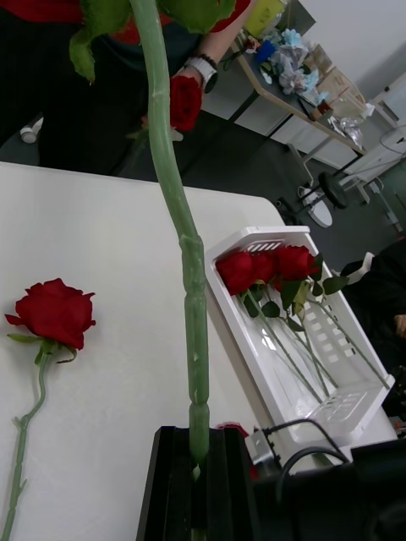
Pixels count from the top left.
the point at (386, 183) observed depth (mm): 5150
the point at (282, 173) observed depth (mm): 3306
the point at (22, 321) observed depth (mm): 355
